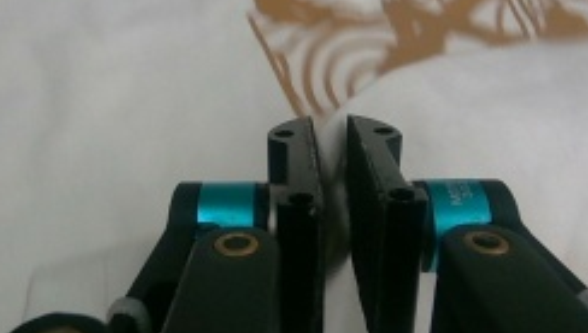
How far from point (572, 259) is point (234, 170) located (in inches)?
4.01

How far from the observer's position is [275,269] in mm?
66

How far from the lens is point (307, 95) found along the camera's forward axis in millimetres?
179

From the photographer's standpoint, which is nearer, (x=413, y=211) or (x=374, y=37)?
(x=413, y=211)

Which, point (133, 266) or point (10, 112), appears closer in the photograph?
point (133, 266)

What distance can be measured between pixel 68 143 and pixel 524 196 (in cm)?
14.3

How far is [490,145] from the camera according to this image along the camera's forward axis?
171 mm

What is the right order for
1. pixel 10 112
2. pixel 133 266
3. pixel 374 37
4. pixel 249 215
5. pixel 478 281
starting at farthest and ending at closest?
pixel 374 37, pixel 10 112, pixel 133 266, pixel 249 215, pixel 478 281

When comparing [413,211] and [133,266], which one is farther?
[133,266]

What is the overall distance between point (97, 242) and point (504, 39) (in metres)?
0.158

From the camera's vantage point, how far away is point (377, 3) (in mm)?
203

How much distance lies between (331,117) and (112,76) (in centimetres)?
7.7

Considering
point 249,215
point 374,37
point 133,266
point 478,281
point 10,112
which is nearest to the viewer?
point 478,281

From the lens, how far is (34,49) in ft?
0.604

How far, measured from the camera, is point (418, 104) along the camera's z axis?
17.9 cm

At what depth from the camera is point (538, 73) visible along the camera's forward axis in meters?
0.188

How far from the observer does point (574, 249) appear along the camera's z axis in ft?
0.504

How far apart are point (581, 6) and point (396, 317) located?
0.576 ft

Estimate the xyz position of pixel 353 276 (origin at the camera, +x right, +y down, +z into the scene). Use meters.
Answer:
(0.015, 0.029, 0.140)

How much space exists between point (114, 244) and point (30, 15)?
10.2 cm

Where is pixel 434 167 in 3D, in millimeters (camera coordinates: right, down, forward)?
(44, 0, 166)

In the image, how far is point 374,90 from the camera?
0.181 meters

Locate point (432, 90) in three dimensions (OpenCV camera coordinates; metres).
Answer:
(0.047, -0.026, 0.182)
